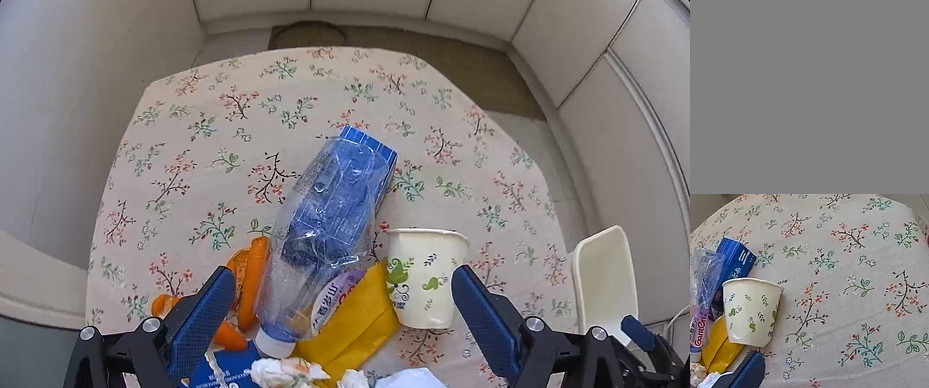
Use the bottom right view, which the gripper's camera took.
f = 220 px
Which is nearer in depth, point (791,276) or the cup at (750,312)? The cup at (750,312)
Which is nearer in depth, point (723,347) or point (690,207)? Point (723,347)
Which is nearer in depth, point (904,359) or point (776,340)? Point (904,359)
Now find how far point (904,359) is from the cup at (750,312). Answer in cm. Approx. 18.0 cm
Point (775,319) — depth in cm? Approx. 27.9 cm
